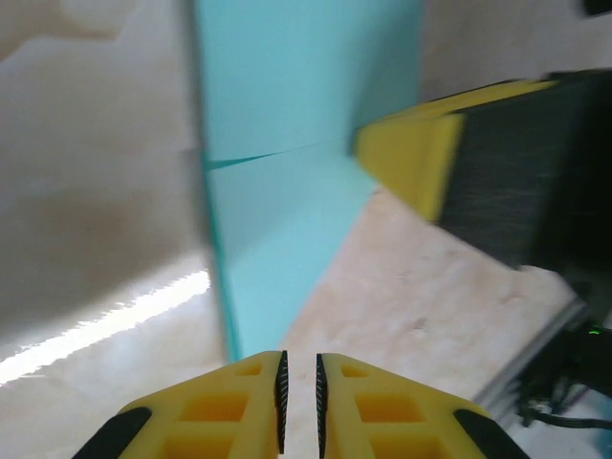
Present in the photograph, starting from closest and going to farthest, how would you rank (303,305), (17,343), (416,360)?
1. (17,343)
2. (303,305)
3. (416,360)

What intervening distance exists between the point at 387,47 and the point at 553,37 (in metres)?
0.135

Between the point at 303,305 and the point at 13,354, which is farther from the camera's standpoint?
the point at 303,305

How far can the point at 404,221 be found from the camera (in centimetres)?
17.8

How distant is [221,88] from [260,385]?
83mm

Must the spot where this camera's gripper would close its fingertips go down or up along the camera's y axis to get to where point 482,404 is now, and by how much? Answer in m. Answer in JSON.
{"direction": "down", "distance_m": 0.103}

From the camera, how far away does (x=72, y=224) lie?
98 millimetres

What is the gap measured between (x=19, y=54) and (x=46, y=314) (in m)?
0.064

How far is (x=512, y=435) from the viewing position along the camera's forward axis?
0.359 m

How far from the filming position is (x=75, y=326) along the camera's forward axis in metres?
0.105

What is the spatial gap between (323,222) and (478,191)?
57 mm

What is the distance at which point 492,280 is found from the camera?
248 mm

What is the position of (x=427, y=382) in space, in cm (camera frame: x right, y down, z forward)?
(8.0, 9.3, 23.4)

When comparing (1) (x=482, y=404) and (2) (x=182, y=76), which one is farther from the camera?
(1) (x=482, y=404)

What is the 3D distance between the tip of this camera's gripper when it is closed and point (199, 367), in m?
0.055

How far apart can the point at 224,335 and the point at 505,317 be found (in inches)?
9.02

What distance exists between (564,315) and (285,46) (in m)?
0.376

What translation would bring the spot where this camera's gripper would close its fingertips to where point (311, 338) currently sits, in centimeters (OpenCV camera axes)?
(0.4, 1.1, 6.8)

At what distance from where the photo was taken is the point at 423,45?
0.154 metres

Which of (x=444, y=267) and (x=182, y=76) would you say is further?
(x=444, y=267)

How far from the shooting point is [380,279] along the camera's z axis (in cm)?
17.9

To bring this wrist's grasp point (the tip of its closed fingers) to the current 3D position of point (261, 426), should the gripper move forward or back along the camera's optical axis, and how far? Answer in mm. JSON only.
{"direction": "back", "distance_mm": 35}

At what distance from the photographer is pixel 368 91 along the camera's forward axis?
14.3cm

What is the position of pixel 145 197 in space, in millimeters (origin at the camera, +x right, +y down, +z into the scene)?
(-44, -10, 107)

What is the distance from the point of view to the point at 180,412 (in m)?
0.064

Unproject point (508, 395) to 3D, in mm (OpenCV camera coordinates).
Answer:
(182, 142, 325)

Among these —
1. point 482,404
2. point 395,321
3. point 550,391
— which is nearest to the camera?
point 395,321
